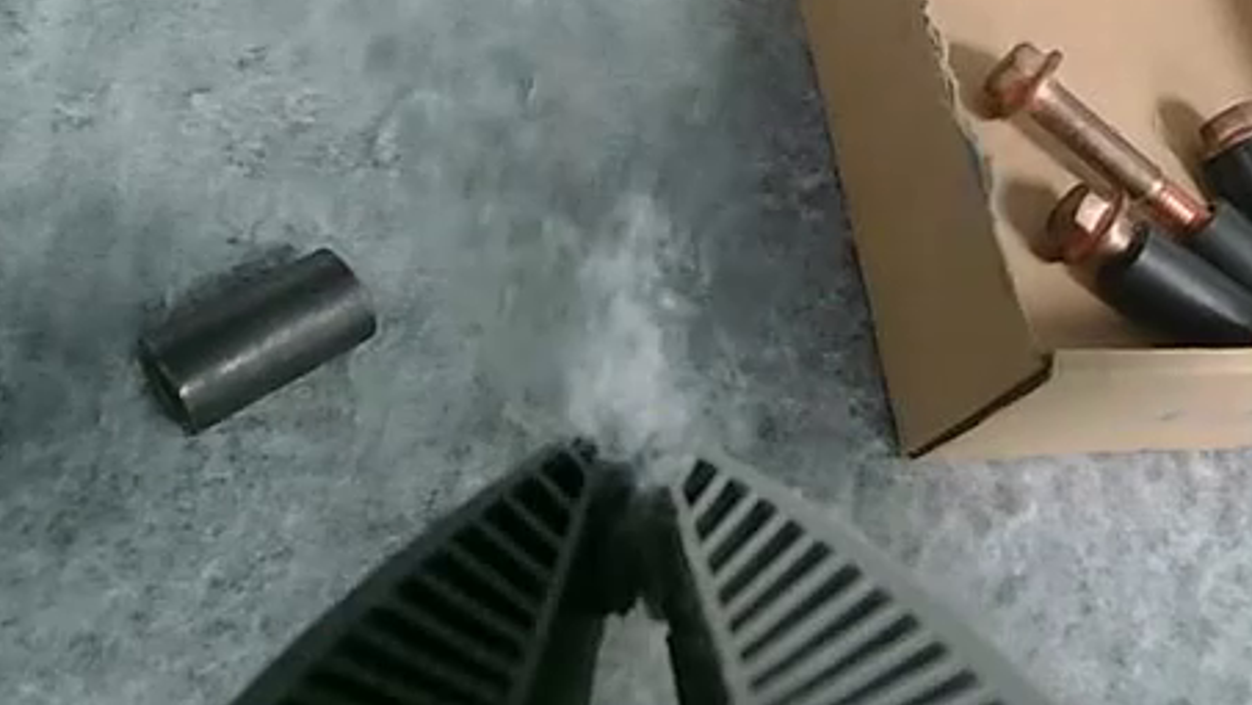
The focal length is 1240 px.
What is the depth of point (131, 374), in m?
0.21
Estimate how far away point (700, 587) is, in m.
0.10
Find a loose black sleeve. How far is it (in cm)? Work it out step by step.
Position in the image: (252, 333)
Opposite edges: (232, 292), (283, 384)
Size in pixels = sqrt((283 - 232)^2 + (384 - 292)^2) = 105 px
True size: about 1.7 cm
Distance = focal length * true size / size in pixels = 1240 * 1.7 / 105 = 20.1 cm
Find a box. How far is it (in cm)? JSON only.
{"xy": [894, 156], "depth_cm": 25.1}
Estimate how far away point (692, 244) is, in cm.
25.6
